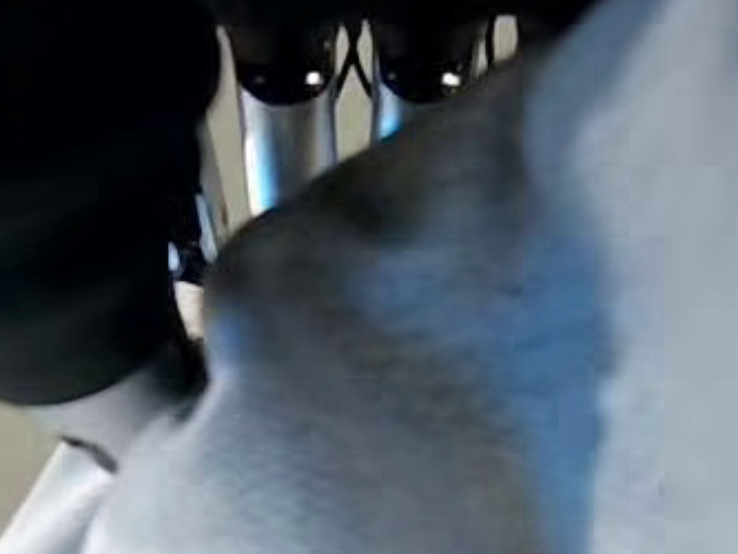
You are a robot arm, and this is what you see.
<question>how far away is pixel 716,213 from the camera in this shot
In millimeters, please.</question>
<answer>80mm</answer>
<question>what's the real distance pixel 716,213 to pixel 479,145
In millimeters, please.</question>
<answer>28mm</answer>
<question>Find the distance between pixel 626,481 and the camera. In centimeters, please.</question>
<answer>7.6cm</answer>
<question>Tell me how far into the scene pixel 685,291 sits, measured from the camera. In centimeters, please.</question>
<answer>8.0cm</answer>
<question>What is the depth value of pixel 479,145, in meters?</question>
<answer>0.091m</answer>
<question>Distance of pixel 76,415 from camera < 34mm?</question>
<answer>No</answer>
